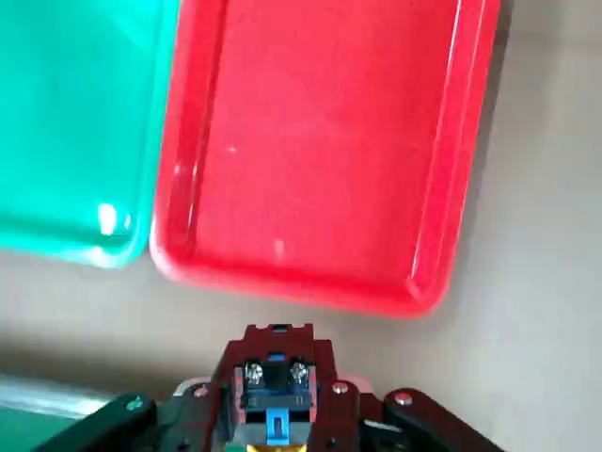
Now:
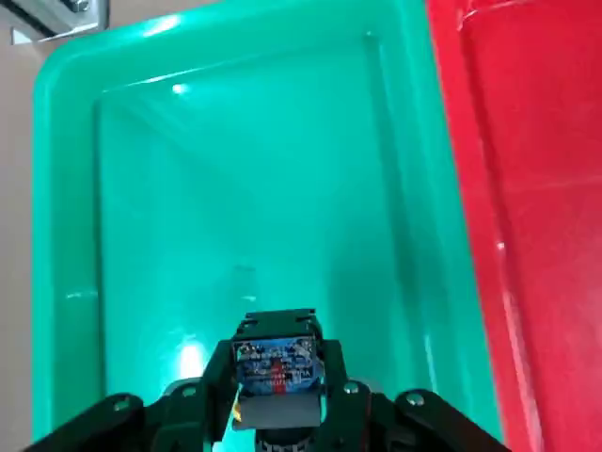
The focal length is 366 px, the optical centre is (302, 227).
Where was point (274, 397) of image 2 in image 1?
moved
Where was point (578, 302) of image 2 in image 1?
[233, 154]
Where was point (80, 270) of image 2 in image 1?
out of view
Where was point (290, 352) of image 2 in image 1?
moved
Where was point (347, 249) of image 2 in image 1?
[114, 87]
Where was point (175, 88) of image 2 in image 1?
out of view
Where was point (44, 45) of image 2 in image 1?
out of view
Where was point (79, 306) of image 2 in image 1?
out of view
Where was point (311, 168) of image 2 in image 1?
[105, 25]
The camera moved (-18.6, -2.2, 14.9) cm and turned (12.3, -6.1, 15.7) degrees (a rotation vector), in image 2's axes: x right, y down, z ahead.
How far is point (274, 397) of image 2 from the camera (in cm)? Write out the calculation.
Same point in image 1: it moved, so can't triangulate
Estimated depth ≈ 13.4 cm
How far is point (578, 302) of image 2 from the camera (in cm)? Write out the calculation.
Same point in image 1: (233, 154)
Lens distortion: small
Corrected for the turn = (233, 154) rotated by (-12.3, 6.1, -15.7) degrees = (267, 249)
Disparity in x = 267 − 578 = -311 px
Pixels from centre = 267 − 302 = -35 px
Depth = (focal length × move right − pixels from centre × move ahead) / disparity = (366 × (-18.6) − (-35) × 14.9) / (-311) = (-6807.6 − (-521.5)) / (-311) = -6286.1 / (-311) = 20.2 cm
